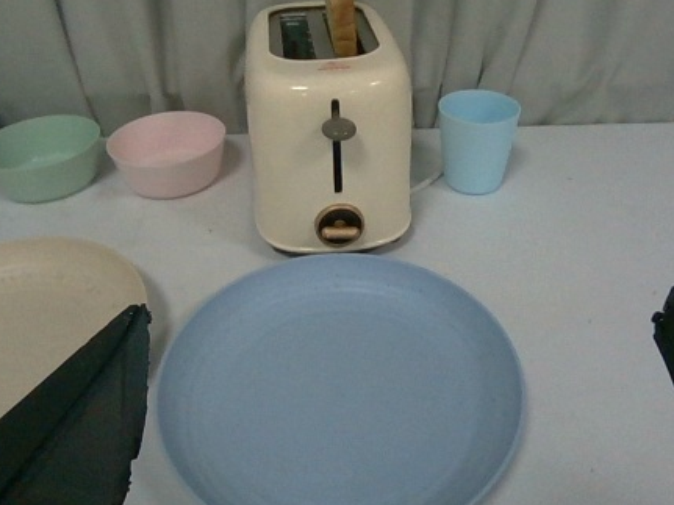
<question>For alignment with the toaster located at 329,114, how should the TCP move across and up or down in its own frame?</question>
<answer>0.8 cm to the left, then 12.5 cm down</answer>
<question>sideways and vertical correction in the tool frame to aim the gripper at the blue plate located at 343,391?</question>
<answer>0.1 cm to the right, then 25.2 cm down</answer>
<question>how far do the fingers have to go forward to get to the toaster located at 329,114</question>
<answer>33.9 cm</answer>
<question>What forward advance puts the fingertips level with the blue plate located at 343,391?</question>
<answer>19.6 cm</answer>
